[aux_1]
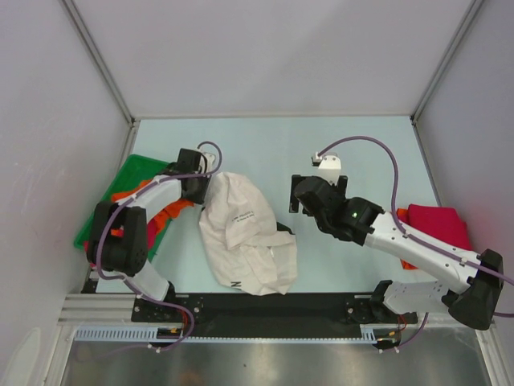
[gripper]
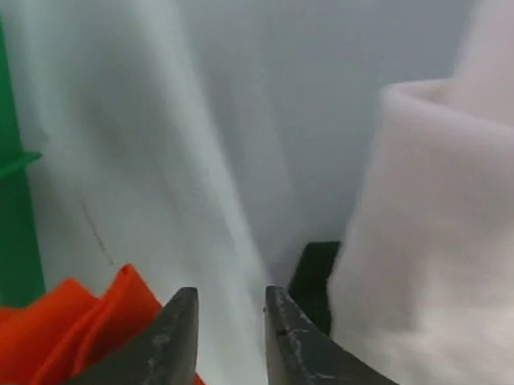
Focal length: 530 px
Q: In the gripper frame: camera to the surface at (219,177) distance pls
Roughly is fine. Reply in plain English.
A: Depth: 177mm.
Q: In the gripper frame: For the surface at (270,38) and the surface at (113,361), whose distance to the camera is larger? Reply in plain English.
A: My answer is the surface at (270,38).
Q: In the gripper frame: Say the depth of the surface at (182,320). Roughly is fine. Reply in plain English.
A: The surface at (182,320) sits about 120mm away.
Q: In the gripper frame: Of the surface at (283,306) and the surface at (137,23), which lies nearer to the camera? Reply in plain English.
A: The surface at (283,306), it seems.
